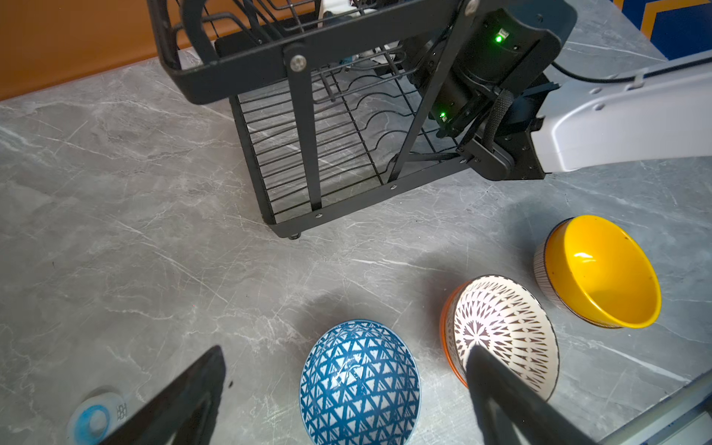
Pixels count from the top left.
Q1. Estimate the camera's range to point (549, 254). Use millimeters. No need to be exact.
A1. 284 millimetres

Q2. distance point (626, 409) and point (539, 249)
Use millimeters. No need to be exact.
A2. 194 millimetres

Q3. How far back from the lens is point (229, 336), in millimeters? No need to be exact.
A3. 297 millimetres

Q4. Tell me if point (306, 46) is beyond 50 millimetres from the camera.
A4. yes

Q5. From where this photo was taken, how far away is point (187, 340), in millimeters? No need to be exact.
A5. 293 millimetres

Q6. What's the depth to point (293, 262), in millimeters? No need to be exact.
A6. 326 millimetres

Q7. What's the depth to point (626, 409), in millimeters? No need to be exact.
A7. 299 millimetres

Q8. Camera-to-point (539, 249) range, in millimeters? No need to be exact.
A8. 301 millimetres

